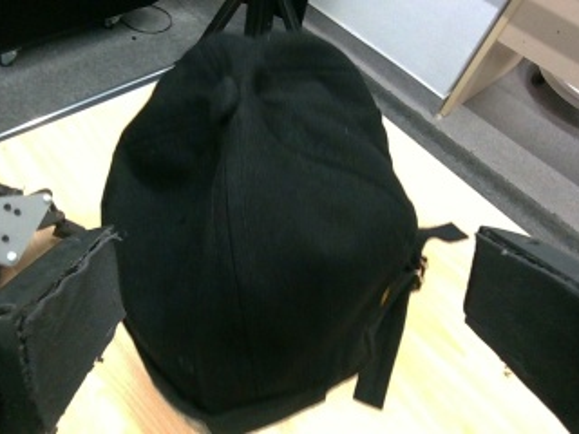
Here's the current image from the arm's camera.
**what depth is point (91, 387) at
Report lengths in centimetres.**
The distance from the camera to point (91, 387) is 31 centimetres.

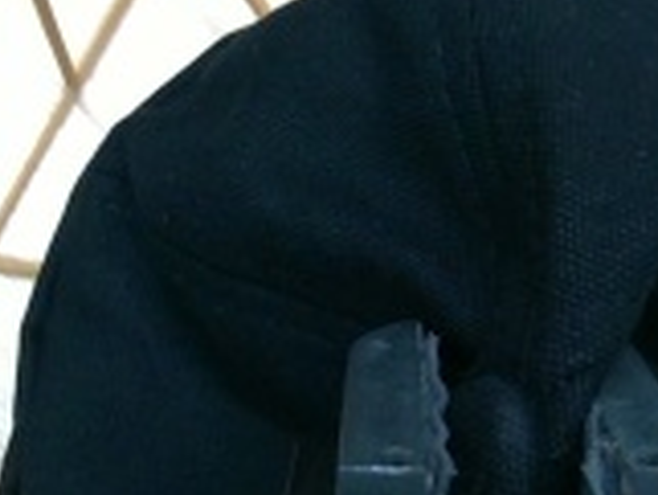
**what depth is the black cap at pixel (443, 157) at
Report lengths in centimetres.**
The distance from the camera to the black cap at pixel (443, 157) is 11 centimetres.

